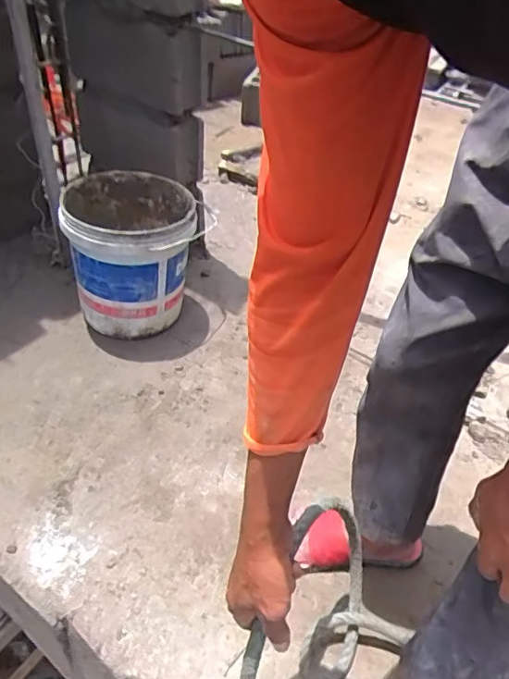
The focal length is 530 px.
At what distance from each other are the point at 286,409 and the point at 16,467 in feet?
2.787

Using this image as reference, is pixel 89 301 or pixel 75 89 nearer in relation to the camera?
pixel 89 301

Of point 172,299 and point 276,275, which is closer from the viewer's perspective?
point 276,275

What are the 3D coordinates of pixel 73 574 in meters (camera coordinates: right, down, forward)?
(-0.315, 0.410, 0.931)

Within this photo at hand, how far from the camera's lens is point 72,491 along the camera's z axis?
41.58 inches

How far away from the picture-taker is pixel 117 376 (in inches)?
50.69

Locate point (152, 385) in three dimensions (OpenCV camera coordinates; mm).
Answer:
(-244, 109, 1278)

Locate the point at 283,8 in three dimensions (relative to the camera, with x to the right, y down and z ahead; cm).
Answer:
(1.5, -17.3, 28.0)

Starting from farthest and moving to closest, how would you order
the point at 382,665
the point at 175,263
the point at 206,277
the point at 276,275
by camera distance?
1. the point at 206,277
2. the point at 175,263
3. the point at 382,665
4. the point at 276,275

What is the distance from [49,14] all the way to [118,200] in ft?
1.922

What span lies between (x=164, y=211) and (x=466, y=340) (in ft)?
3.353

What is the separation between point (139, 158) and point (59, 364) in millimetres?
716

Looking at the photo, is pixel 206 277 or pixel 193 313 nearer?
pixel 193 313

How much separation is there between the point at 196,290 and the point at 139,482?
672 millimetres

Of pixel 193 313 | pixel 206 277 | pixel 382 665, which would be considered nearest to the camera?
pixel 382 665

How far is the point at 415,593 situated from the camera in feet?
3.201

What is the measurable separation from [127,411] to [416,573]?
0.685 metres

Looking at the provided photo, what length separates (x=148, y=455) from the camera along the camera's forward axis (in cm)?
112.3

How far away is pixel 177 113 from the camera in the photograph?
1.398 metres

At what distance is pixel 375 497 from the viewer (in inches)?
35.03

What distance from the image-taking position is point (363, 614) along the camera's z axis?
0.861 meters

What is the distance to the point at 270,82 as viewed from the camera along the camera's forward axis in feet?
1.065

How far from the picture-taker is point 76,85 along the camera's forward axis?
1.594 metres
